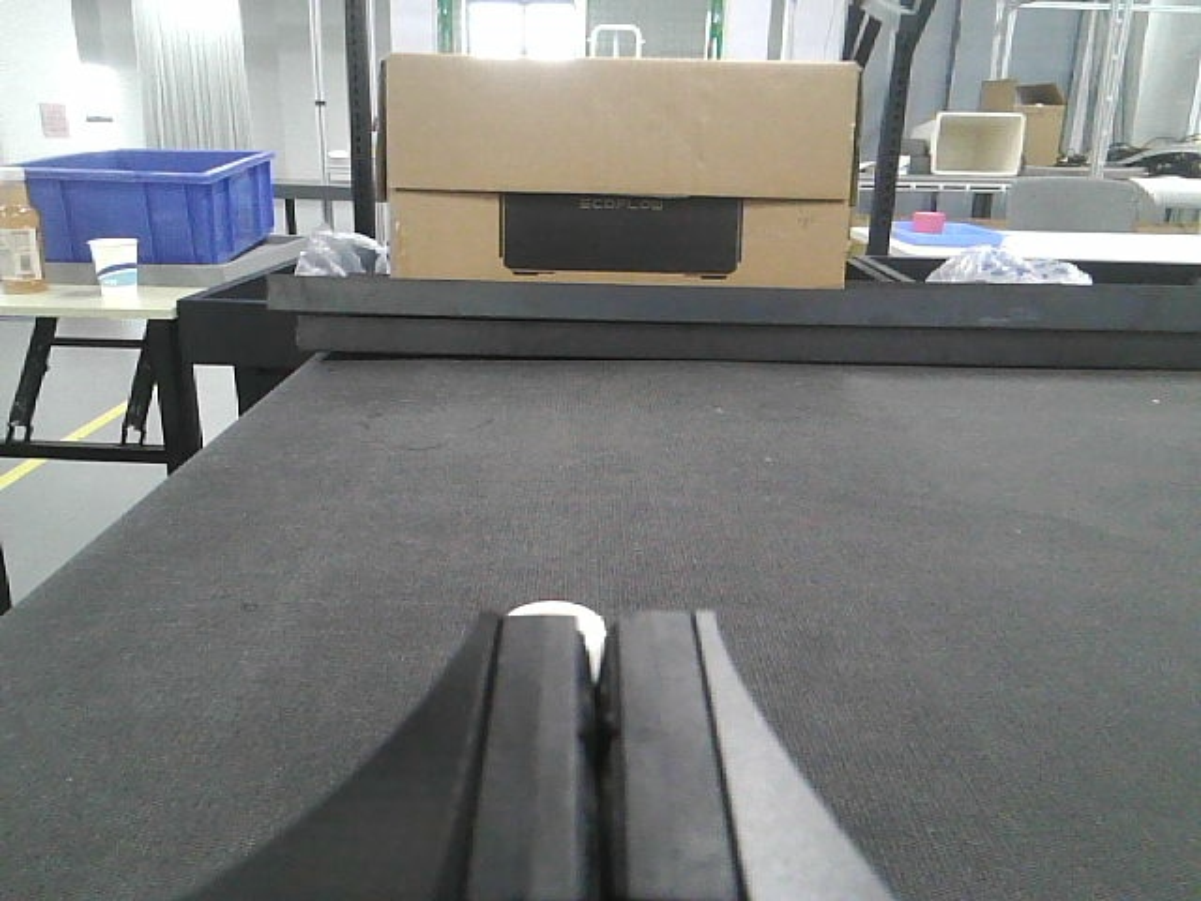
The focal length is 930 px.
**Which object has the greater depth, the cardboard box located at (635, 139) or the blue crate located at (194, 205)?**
blue crate

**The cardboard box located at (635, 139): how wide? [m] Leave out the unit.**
0.212

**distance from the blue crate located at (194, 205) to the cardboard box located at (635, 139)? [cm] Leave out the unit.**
83.3

